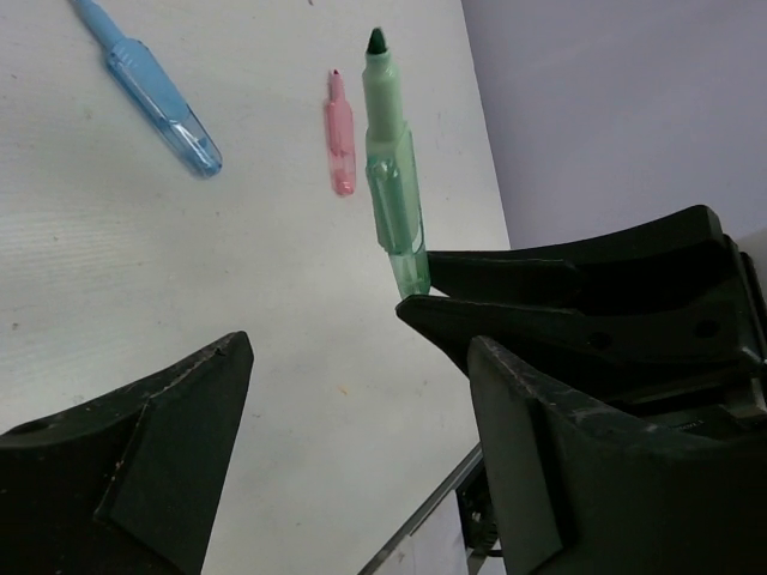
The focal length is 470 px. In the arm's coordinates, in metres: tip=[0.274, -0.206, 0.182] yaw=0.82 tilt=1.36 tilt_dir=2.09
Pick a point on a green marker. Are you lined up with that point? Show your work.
Green marker: pixel (392, 179)
Where the gripper would land if it went straight down: (105, 380)
Error right in the picture ≈ -0.006 m (as if seen from straight overhead; perspective puts the point's pixel right of the landing spot)
Error up in the picture ≈ 0.050 m
Picture right, in the arm's axes = (cos(yaw), sin(yaw)) = (cos(0.82), sin(0.82)) = (0.682, 0.731)
Picture up, in the arm's axes = (-sin(yaw), cos(yaw)) = (-0.731, 0.682)
Move = error right * picture right + error up * picture up = -0.006 * (0.682, 0.731) + 0.050 * (-0.731, 0.682) = (-0.041, 0.030) m
Target = tip + move = (0.274, -0.206) + (-0.041, 0.030) = (0.233, -0.176) m
Distance to move = sqrt((-0.041)^2 + 0.030^2) = 0.051 m
Lined up (within 0.02 m)? 0.051 >= 0.02, so no
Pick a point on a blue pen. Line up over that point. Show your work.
Blue pen: pixel (132, 62)
Where the gripper would land if it went straight down: (105, 380)
Error right in the picture ≈ -0.027 m (as if seen from straight overhead; perspective puts the point's pixel right of the landing spot)
Error up in the picture ≈ 0.172 m
Picture right, in the arm's axes = (cos(yaw), sin(yaw)) = (cos(0.82), sin(0.82)) = (0.682, 0.731)
Picture up, in the arm's axes = (-sin(yaw), cos(yaw)) = (-0.731, 0.682)
Move = error right * picture right + error up * picture up = -0.027 * (0.682, 0.731) + 0.172 * (-0.731, 0.682) = (-0.144, 0.098) m
Target = tip + move = (0.274, -0.206) + (-0.144, 0.098) = (0.130, -0.108) m
Distance to move = sqrt((-0.144)^2 + 0.098^2) = 0.174 m
Lined up to begin with (within 0.02 m)? 0.174 >= 0.02, so no
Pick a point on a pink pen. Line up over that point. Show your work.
Pink pen: pixel (339, 122)
Where the gripper would land if it went straight down: (105, 380)
Error right in the picture ≈ 0.147 m
Error up in the picture ≈ 0.240 m
Picture right, in the arm's axes = (cos(yaw), sin(yaw)) = (cos(0.82), sin(0.82)) = (0.682, 0.731)
Picture up, in the arm's axes = (-sin(yaw), cos(yaw)) = (-0.731, 0.682)
Move = error right * picture right + error up * picture up = 0.147 * (0.682, 0.731) + 0.240 * (-0.731, 0.682) = (-0.075, 0.271) m
Target = tip + move = (0.274, -0.206) + (-0.075, 0.271) = (0.199, 0.065) m
Distance to move = sqrt((-0.075)^2 + 0.271^2) = 0.281 m
Lined up to begin with (within 0.02 m)? 0.281 >= 0.02, so no
